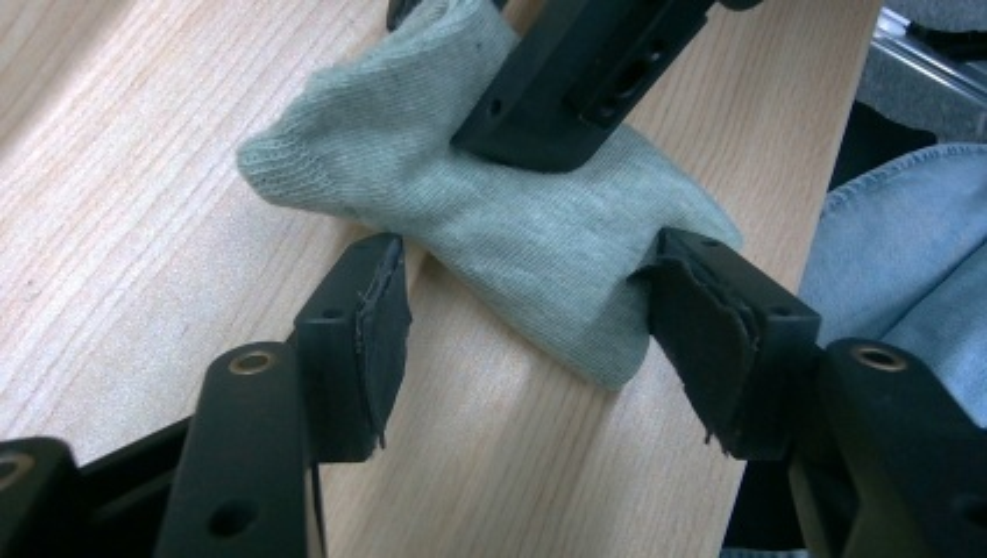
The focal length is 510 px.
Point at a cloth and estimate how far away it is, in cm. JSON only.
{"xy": [543, 238], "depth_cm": 10.9}
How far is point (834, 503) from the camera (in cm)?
6.2
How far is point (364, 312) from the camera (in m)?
0.07
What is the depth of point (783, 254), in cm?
12.9
